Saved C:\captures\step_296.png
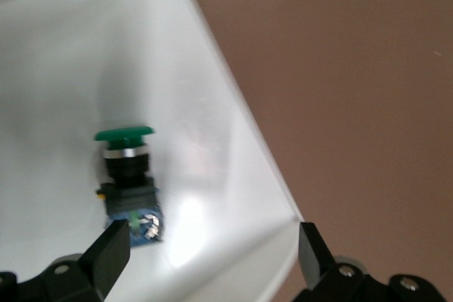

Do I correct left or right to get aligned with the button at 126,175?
Should be left.
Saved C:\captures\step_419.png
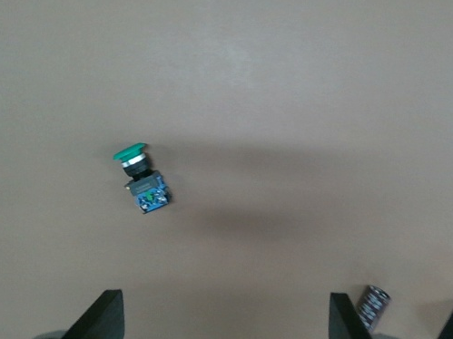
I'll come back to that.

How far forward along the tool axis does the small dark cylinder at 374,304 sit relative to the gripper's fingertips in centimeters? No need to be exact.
Close to 27 centimeters.
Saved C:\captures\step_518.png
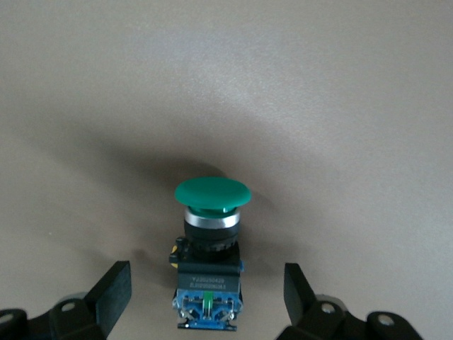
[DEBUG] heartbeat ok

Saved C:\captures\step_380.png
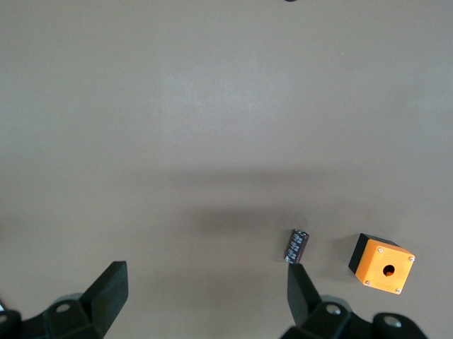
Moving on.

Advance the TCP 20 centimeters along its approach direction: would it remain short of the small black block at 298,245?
Yes
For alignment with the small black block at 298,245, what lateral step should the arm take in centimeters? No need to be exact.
Probably 14 centimeters to the right.
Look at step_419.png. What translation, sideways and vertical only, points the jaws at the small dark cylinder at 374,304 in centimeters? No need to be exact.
Translate 17 centimeters to the right and 14 centimeters down.
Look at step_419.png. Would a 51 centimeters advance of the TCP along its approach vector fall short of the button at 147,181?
No
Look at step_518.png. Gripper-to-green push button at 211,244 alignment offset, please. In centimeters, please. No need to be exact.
0 centimeters to the right and 3 centimeters up, roughly.
